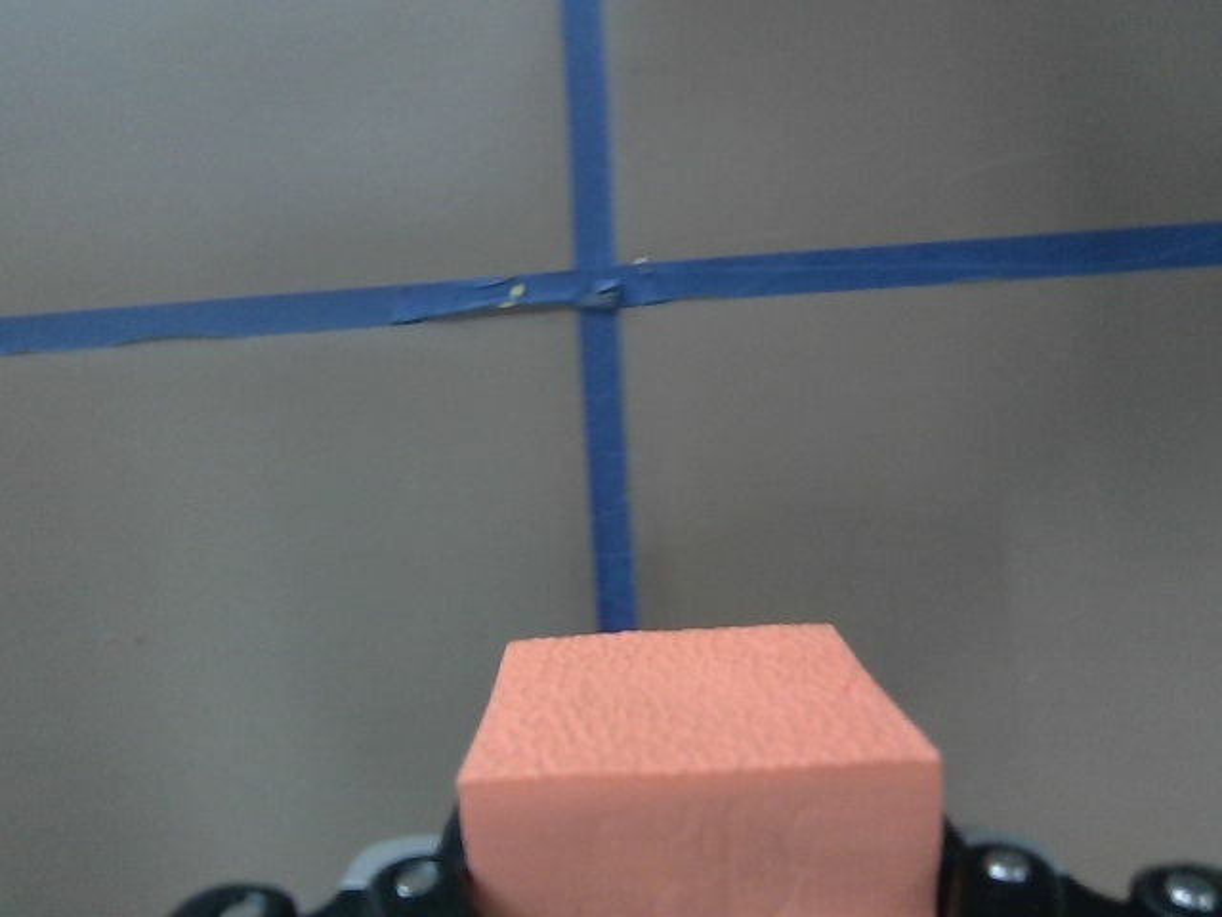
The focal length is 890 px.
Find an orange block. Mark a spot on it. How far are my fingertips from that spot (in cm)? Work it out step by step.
Where the fingertips would meet: at (680, 780), depth ~ 16.0 cm
Orange block: at (732, 772), depth ~ 10.6 cm
Forward = object depth - fingertip depth = 10.6 - 16.0 = -5.4 cm
Right of the fingertips ~ 0.2 cm
Down from the fingertips ~ -2.1 cm
Total distance = sqrt(forward**2 + right**2 + down**2) = sqrt((-5.4)**2 + 0.2**2 + (-2.1)**2) = 5.8 cm
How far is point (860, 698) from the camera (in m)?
0.124
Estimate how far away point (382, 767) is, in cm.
21.7
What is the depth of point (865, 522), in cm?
20.6
